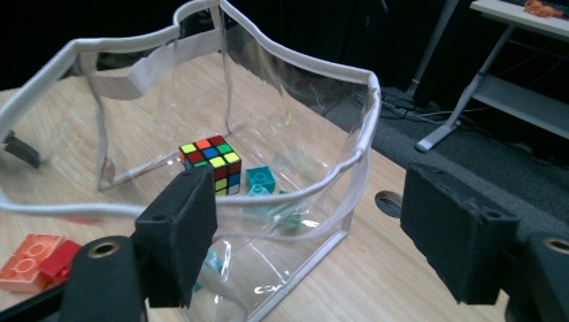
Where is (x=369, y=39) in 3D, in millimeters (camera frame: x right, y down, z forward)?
(489, -694, 1665)

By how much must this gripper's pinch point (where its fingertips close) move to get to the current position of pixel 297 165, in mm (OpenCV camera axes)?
(11, 1, 324)

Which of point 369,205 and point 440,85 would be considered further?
point 440,85

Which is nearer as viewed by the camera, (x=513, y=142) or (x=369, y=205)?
(x=369, y=205)

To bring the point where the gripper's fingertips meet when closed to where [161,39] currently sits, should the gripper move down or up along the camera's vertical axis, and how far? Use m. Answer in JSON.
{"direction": "up", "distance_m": 0.109}

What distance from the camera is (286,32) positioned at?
1.569m

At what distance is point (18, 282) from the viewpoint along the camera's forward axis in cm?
24.5

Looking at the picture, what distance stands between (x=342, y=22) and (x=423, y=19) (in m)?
0.715

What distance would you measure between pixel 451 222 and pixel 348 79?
16.2cm

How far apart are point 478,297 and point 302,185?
1.104 ft

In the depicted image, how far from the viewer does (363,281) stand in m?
0.317

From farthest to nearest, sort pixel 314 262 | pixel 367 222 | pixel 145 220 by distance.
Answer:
pixel 367 222 → pixel 314 262 → pixel 145 220

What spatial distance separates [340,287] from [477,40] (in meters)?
1.933

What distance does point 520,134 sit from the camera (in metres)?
1.790

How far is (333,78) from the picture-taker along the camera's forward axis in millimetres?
232

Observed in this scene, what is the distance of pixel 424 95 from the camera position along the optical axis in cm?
196.7

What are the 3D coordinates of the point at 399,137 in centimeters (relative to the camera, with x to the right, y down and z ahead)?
(66.9, -13.6, 169.7)

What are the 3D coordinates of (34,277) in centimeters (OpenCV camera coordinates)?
(-21.4, 9.9, 24.9)

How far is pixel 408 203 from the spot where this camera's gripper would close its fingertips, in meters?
0.037

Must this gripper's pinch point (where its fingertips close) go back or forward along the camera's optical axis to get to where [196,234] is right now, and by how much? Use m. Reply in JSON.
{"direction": "back", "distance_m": 0.033}

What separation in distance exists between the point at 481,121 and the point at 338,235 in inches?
77.06

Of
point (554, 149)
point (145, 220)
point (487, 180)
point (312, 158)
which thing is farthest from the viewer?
point (554, 149)

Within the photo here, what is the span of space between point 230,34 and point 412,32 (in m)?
1.920

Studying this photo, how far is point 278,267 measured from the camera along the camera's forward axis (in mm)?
314

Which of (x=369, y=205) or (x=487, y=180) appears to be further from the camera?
(x=487, y=180)

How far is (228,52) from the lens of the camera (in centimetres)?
37.0

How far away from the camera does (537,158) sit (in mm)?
1735
